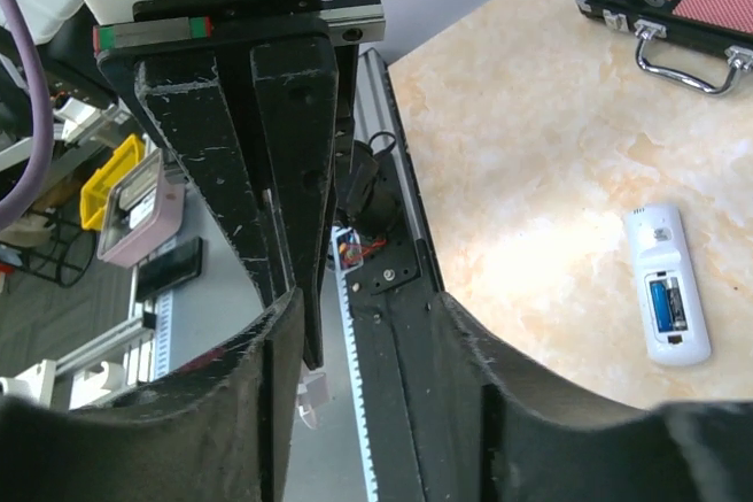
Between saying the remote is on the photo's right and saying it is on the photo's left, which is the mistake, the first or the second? the second
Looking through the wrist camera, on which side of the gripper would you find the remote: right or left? right
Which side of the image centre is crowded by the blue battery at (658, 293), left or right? right
